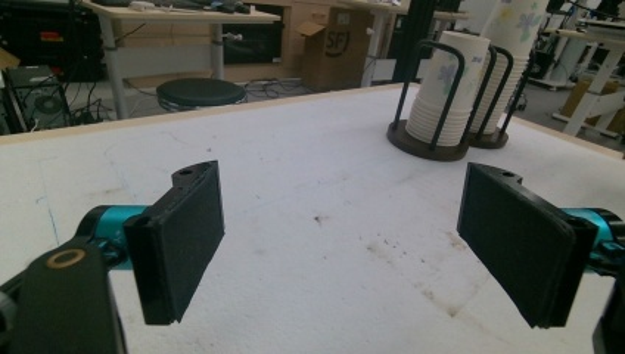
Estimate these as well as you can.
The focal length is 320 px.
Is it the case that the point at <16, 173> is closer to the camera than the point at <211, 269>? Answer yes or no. No.
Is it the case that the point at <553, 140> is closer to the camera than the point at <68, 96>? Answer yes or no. Yes.
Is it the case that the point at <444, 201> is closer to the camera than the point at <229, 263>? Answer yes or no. No.
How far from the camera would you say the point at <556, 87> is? 136.7in.
